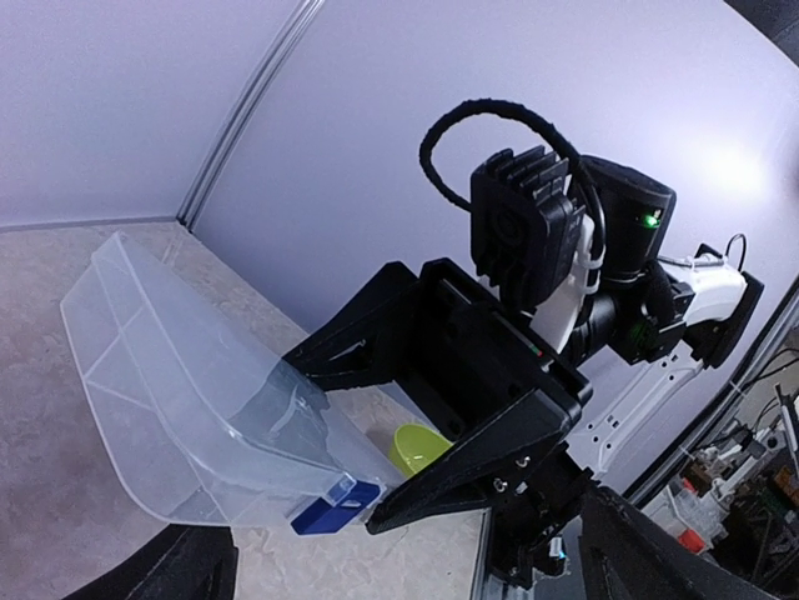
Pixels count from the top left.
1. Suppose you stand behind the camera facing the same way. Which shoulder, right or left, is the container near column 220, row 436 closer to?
left
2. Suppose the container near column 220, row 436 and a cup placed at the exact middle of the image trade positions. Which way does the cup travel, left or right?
left
